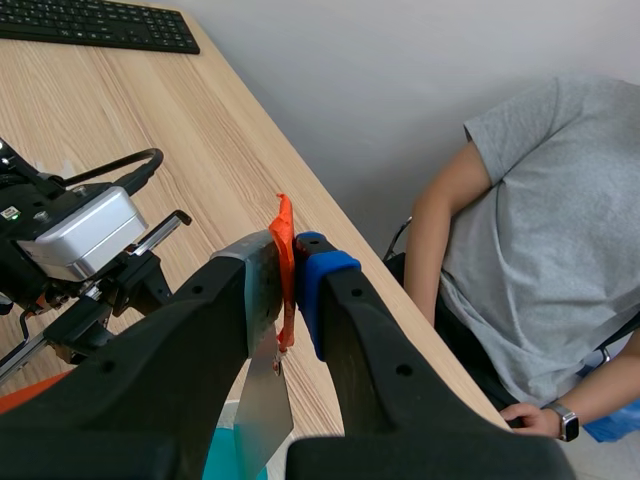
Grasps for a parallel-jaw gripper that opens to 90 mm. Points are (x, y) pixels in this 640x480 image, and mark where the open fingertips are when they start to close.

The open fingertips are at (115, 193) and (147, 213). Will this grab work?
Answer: No

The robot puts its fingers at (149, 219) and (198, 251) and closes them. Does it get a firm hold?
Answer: Yes

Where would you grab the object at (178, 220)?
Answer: [[151, 228], [184, 251]]

